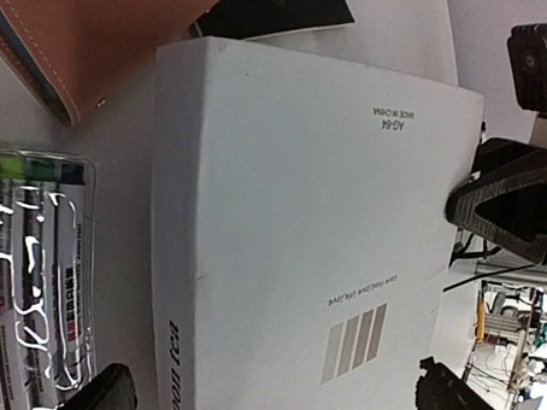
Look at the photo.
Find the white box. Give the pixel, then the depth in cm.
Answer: <304, 221>, 13.8 cm
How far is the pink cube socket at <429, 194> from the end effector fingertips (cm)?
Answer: not visible
